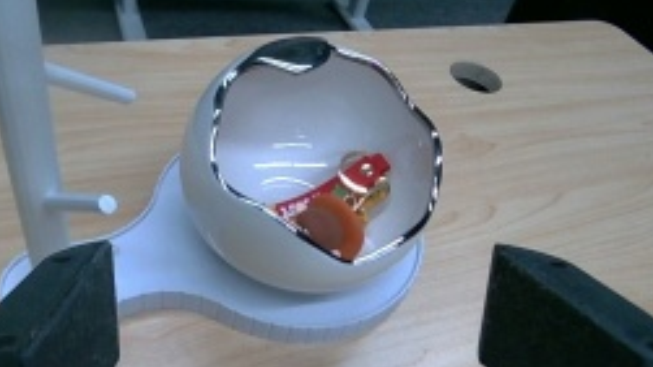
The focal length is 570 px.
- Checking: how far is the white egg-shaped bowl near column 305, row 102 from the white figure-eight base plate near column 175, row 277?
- approximately 124 mm
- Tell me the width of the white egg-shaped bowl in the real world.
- approximately 122 mm
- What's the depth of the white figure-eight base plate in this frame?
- approximately 307 mm
